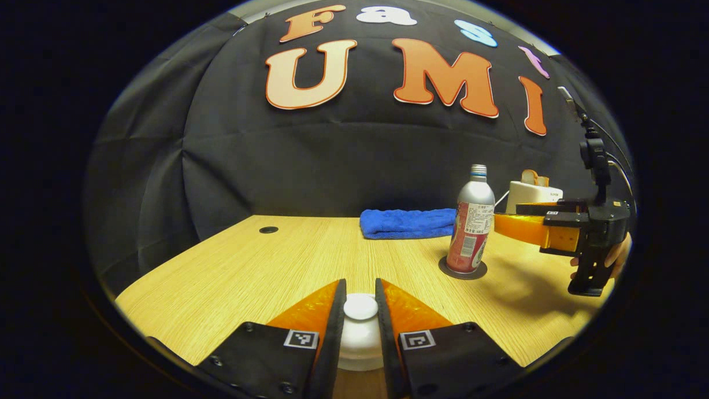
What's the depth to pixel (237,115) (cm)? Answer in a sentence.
From the look of it, pixel (237,115) is 48.5 cm from the camera.
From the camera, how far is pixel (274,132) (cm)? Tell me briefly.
The camera sees pixel (274,132) at a depth of 52.2 cm.
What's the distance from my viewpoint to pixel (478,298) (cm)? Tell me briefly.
The camera sees pixel (478,298) at a depth of 18.1 cm.
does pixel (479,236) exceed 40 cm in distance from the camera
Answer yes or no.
no
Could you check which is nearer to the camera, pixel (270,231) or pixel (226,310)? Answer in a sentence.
Of pixel (270,231) and pixel (226,310), the lower depth value goes to pixel (226,310).
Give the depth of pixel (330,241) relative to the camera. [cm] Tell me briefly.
The picture puts pixel (330,241) at a depth of 44.1 cm.
